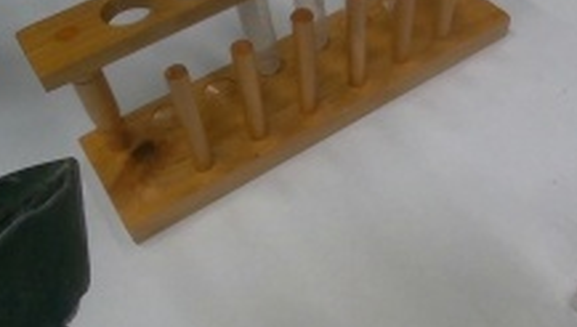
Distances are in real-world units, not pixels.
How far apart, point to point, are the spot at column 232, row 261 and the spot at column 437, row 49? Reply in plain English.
The distance is about 16.0 centimeters.
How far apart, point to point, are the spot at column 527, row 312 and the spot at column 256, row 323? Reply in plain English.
The distance is about 11.1 centimeters.
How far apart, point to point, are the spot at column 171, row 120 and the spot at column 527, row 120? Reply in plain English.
The distance is about 18.4 centimeters.
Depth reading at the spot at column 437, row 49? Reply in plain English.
It's about 31.3 centimeters away.
